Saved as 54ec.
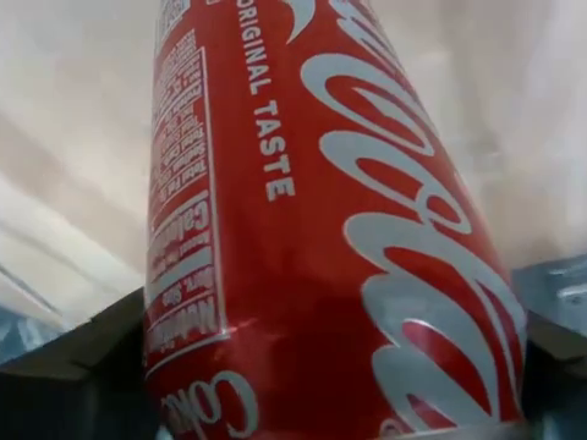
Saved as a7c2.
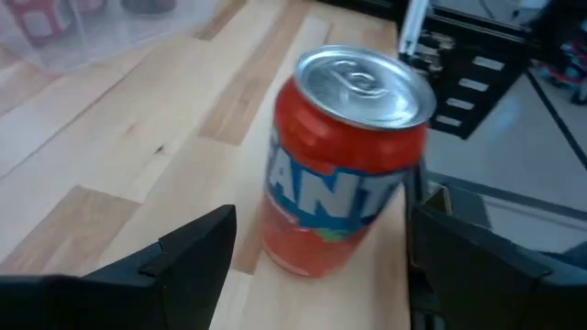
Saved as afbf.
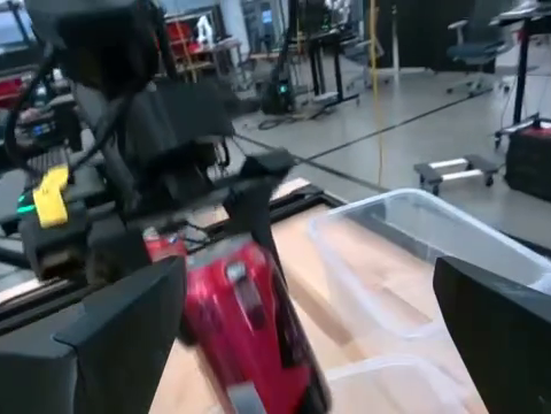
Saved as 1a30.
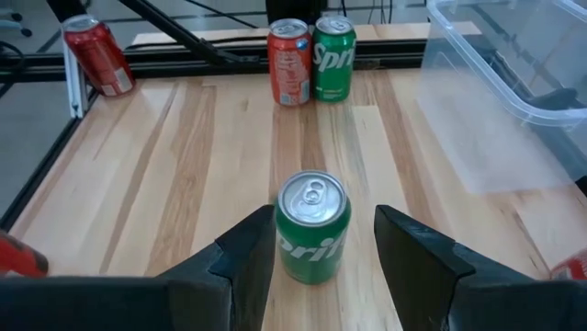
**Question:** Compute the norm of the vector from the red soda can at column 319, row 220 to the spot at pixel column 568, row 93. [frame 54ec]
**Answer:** 16.7 cm

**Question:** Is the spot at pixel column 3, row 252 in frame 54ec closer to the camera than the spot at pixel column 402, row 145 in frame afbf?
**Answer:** yep

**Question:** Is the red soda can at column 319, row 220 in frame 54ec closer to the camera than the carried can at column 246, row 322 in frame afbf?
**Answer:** yep

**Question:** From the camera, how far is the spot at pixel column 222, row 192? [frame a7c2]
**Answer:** 21.7 cm

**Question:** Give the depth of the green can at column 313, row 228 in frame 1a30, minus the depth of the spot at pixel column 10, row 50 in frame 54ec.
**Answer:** 8.2 cm

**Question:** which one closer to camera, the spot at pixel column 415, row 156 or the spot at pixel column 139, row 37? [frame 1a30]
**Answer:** the spot at pixel column 415, row 156

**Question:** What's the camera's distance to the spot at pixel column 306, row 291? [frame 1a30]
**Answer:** 30.8 cm

